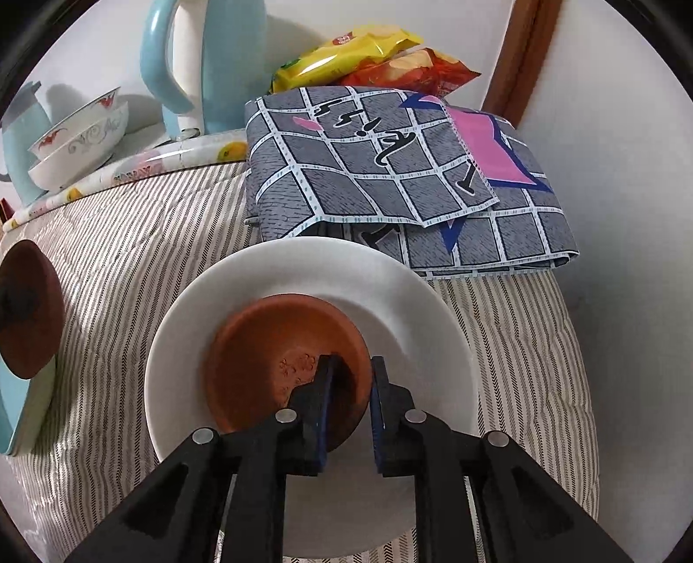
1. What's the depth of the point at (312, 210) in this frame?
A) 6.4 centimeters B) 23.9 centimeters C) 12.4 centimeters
C
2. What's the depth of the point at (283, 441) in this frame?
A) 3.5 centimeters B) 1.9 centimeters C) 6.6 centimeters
C
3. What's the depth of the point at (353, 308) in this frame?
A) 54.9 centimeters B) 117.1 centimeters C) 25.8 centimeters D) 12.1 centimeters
D
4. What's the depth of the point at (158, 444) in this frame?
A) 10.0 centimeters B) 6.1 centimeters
B
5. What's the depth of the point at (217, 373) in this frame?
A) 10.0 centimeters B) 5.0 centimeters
A
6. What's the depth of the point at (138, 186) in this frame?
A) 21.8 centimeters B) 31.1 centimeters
A
